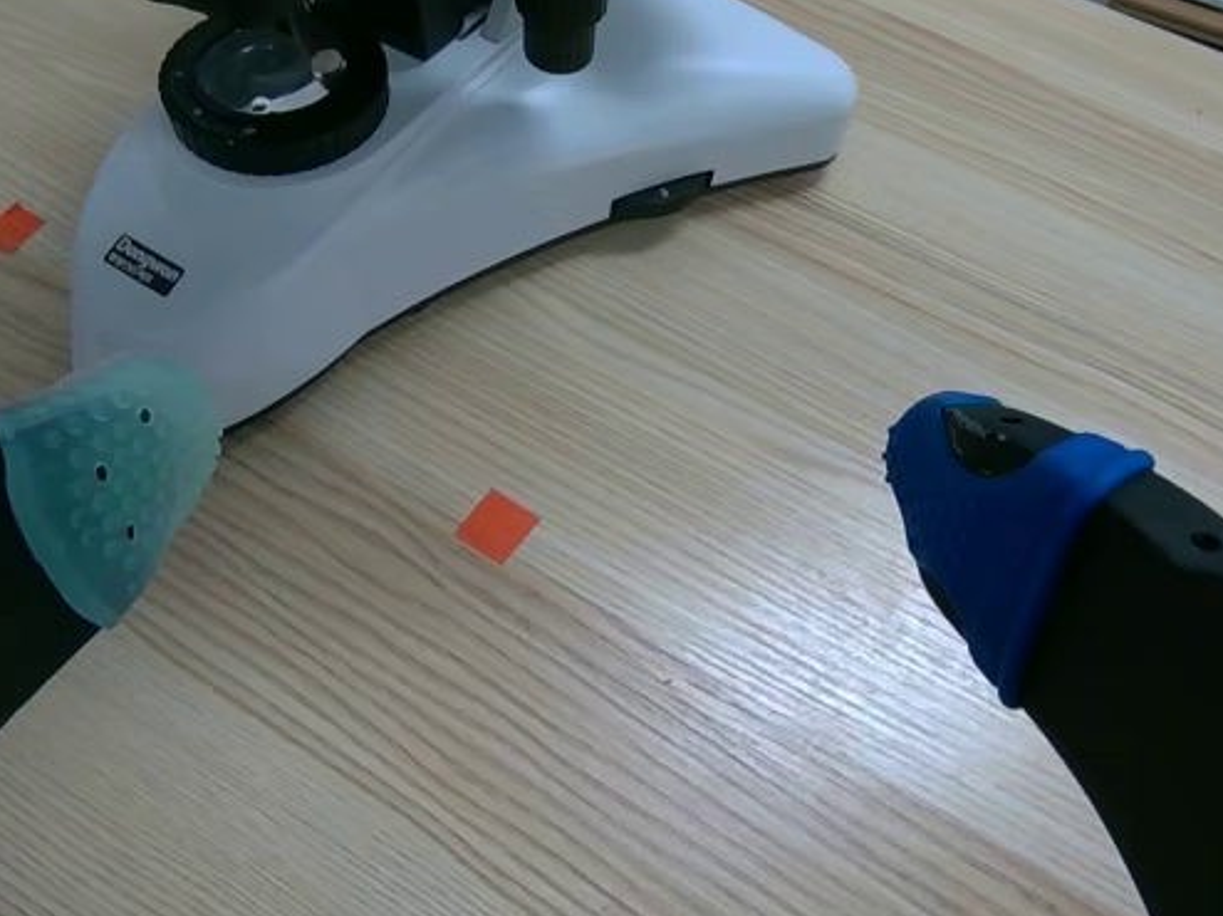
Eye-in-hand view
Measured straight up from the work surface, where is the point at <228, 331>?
~4.9 centimeters
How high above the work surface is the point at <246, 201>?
~6.8 centimeters
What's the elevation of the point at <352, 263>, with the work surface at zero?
~5.0 centimeters
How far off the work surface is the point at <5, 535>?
~19.6 centimeters
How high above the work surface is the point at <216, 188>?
~6.9 centimeters
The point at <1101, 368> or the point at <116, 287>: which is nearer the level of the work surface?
the point at <1101, 368>
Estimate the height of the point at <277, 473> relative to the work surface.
~0.0 centimeters
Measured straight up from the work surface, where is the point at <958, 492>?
~19.4 centimeters
